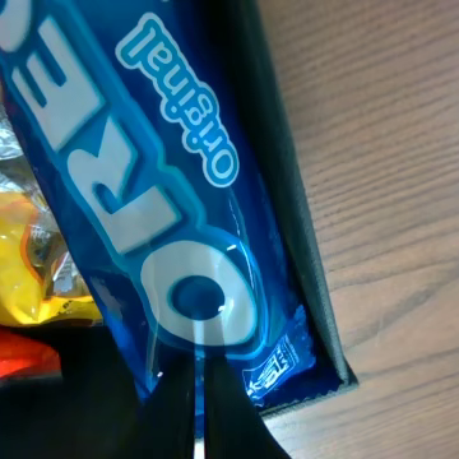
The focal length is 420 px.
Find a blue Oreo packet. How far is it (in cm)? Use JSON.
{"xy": [121, 112], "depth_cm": 7.7}
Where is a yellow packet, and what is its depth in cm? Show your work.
Pixel: (19, 281)
Edge pixels: (25, 324), (34, 225)
Apparent span = √((34 - 25)² + (324 - 225)²) = 99 px
Real span ≈ 3.2 cm
Depth = focal length × real span / apparent span = 420 × 3.2 / 99 = 13.6 cm
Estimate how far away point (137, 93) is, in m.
0.076
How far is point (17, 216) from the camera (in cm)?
12.0
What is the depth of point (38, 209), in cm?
12.1
